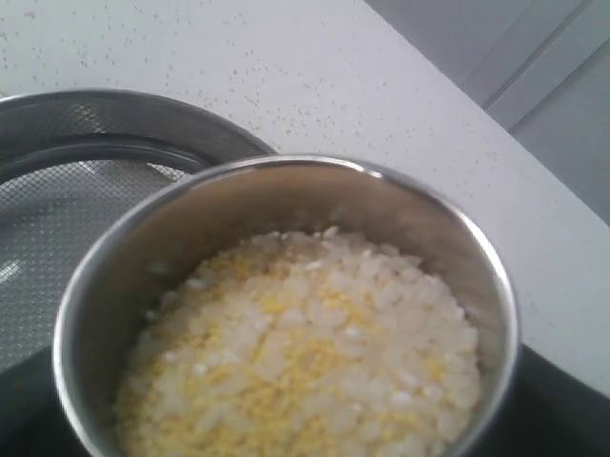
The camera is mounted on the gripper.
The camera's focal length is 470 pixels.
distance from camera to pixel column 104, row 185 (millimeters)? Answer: 260 millimeters
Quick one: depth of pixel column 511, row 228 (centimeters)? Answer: 36.0 centimeters
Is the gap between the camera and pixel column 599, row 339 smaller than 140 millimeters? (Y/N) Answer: N
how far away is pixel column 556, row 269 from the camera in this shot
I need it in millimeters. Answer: 352 millimeters
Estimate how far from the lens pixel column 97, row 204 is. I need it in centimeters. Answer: 25.5 centimeters
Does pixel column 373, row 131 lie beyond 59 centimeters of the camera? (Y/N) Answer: N
